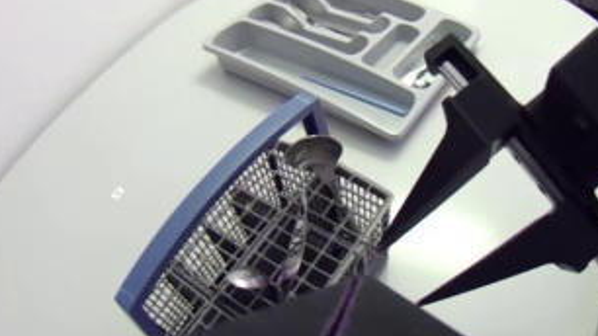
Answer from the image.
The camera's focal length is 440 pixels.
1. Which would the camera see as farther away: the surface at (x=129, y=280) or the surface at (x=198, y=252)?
The surface at (x=198, y=252).
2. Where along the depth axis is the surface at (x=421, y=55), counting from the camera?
658 millimeters.
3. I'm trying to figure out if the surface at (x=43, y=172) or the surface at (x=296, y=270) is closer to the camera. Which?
The surface at (x=296, y=270).
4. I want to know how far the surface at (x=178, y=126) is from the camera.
655 millimeters.
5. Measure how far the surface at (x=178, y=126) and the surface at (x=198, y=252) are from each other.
293 millimeters.
